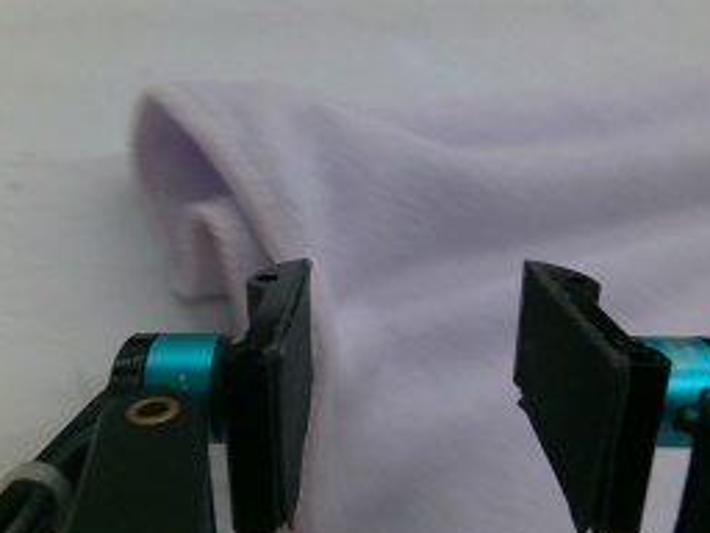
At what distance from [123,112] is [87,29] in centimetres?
4.5

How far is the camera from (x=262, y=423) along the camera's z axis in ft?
0.24

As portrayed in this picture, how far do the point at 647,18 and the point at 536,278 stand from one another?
30.8cm

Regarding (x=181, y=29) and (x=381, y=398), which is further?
(x=181, y=29)

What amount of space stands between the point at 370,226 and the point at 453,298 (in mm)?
31

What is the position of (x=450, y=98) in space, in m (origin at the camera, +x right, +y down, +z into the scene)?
(0.037, -0.064, 0.233)

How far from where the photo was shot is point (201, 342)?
8.2 cm

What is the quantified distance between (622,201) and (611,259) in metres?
0.02

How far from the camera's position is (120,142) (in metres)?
0.18

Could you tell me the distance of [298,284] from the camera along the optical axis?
9.4 centimetres

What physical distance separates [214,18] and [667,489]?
8.46 inches

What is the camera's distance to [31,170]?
16.2cm

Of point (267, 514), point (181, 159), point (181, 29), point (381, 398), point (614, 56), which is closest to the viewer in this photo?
point (267, 514)

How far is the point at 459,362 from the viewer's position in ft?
0.51

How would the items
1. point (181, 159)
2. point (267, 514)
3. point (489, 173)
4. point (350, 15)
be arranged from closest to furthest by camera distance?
point (267, 514), point (181, 159), point (489, 173), point (350, 15)

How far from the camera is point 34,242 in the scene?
0.484 feet

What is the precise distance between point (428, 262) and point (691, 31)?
27.3 cm

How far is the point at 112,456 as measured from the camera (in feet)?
0.20

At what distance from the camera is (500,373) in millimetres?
159

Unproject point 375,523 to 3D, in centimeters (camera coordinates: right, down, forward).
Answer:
(0.4, 5.4, 12.4)

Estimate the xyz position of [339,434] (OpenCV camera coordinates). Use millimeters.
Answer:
(-3, 35, 123)

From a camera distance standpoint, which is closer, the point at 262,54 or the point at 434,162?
the point at 434,162

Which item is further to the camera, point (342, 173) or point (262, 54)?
point (262, 54)
